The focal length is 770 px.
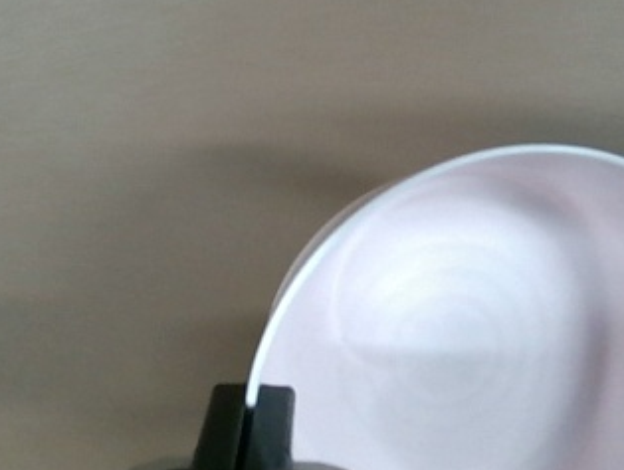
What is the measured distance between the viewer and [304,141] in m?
0.25

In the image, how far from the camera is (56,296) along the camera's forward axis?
25.9 cm

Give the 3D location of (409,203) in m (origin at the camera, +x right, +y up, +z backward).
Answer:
(0.024, 0.008, -0.190)

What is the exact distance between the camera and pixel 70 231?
0.835 ft

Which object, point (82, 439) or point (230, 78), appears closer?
point (230, 78)

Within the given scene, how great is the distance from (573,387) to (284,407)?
0.281 feet

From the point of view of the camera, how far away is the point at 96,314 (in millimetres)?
261

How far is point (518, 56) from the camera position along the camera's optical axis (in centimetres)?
25.0

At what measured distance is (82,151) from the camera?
25.0 cm

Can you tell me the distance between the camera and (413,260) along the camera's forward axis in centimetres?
19.5

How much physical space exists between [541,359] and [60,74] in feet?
0.56

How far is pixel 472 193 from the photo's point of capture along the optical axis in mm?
188

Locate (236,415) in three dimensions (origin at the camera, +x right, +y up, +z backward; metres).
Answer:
(-0.015, -0.035, -0.151)

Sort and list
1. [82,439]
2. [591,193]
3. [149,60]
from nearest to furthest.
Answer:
[591,193] → [149,60] → [82,439]

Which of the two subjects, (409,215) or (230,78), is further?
(230,78)

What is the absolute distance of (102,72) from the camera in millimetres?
245

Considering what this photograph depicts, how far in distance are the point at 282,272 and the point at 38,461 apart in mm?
107

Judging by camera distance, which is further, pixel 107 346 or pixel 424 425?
pixel 107 346

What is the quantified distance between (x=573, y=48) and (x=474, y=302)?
0.10 m

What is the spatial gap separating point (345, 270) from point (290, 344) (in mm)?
23

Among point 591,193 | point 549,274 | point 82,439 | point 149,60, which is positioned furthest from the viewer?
point 82,439

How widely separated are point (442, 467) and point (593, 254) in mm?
68

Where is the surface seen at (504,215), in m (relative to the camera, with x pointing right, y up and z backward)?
(0.047, 0.005, -0.191)
